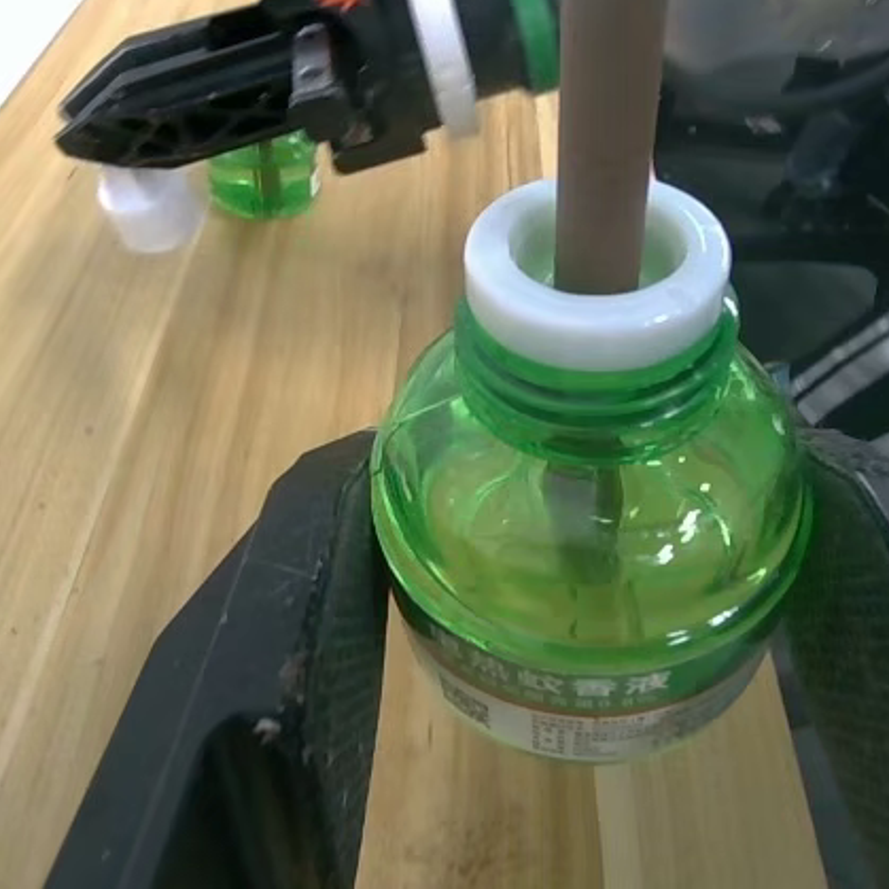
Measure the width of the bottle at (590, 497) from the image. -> 4.0 centimetres
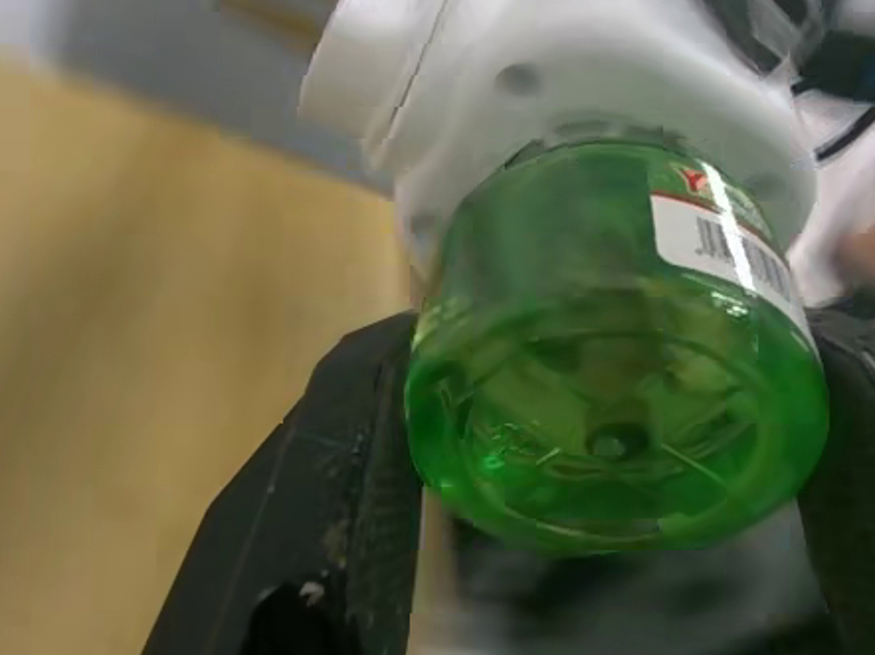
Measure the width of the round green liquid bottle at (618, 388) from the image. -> 3.9 centimetres
